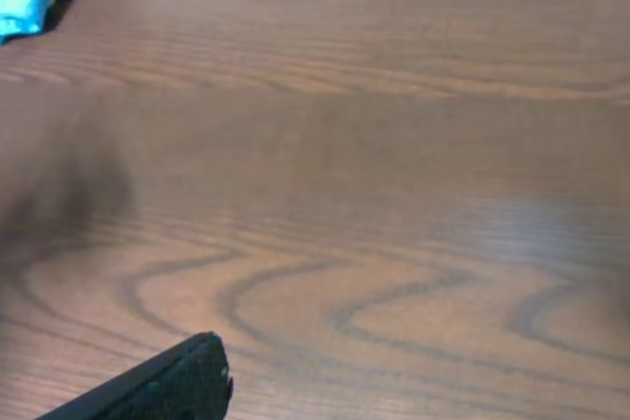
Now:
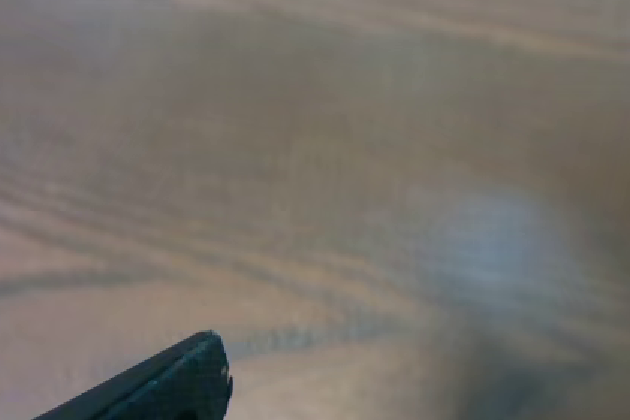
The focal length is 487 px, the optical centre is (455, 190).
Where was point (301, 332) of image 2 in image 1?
[421, 283]
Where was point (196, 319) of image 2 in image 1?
[365, 282]
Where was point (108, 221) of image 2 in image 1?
[303, 235]
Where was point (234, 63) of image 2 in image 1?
[347, 129]
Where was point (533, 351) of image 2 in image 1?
[544, 281]
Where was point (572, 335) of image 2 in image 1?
[565, 271]
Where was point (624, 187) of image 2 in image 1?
[593, 184]
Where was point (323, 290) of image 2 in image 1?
[428, 260]
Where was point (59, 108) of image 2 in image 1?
[253, 171]
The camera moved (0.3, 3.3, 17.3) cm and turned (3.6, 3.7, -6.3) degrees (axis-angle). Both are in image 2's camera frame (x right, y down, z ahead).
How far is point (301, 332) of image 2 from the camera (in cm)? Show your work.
Same point in image 1: (421, 283)
Lens distortion: small
Without the rotation = (421, 283) rotated by (-3.6, -3.7, 6.3) degrees = (377, 310)
Disparity in x = 377 - 301 = 76 px
Pixels from centre = 377 - 455 = -78 px
Depth = (focal length * move right - pixels from centre * move ahead) / disparity = (487 * 0.3 - (-78) * 17.3) / 76 = (146.1 - (-1349.4)) / 76 = 1495.5 / 76 = 19.7 cm
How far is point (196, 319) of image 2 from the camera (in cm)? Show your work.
Same point in image 1: (365, 282)
Lens distortion: small
Without the rotation = (365, 282) rotated by (-3.6, -3.7, 6.3) degrees = (319, 303)
Disparity in x = 319 - 196 = 123 px
Pixels from centre = 319 - 455 = -136 px
Depth = (focal length * move right - pixels from centre * move ahead) / disparity = (487 * 0.3 - (-136) * 17.3) / 123 = (146.1 - (-2352.8)) / 123 = 2498.9 / 123 = 20.3 cm
